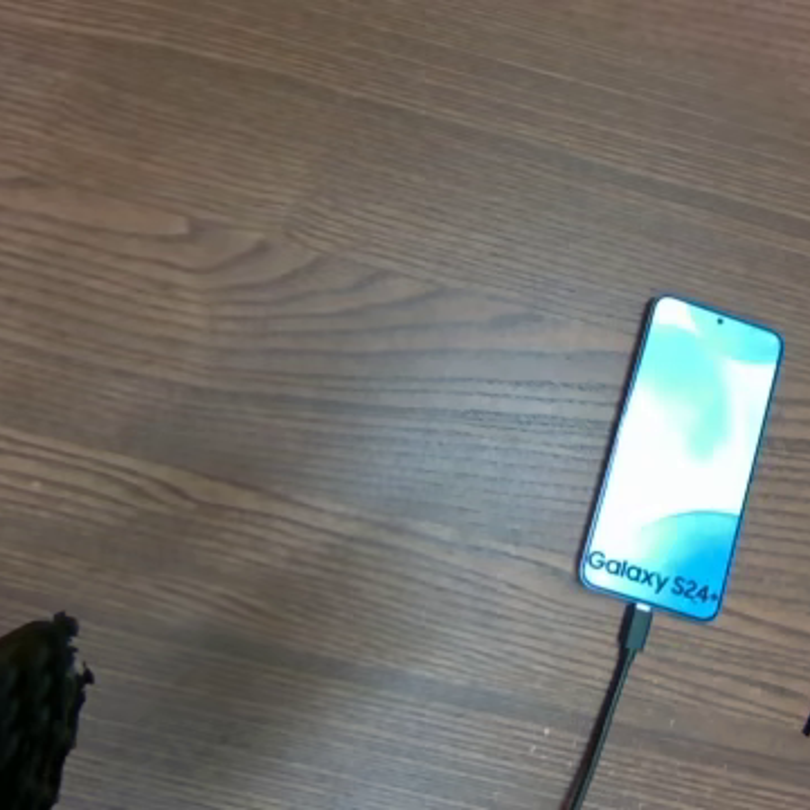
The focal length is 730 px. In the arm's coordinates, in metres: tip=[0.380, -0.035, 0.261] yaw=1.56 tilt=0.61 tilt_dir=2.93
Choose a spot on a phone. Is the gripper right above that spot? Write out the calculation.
Phone: at (658, 554)
Going straight down, the gripper lands at: (349, 552)
Error right in the image ~ 0.154 m
Error up in the image ~ 0.000 m
Image right, in the arm's axes = (cos(yaw), sin(yaw)) = (cos(1.56), sin(1.56)) = (0.011, 1.000)
Image up, in the arm's axes = (-sin(yaw), cos(yaw)) = (-1.000, 0.011)
Move = error right * image right + error up * image up = 0.154 * (0.011, 1.000) + 0.000 * (-1.000, 0.011) = (0.002, 0.154) m
New position = tip + move = (0.380, -0.035) + (0.002, 0.154) = (0.382, 0.119) m
Distance to move = sqrt(0.002**2 + 0.154**2) = 0.154 m
Lined up (within 0.02 m)? 0.154 >= 0.02, so no
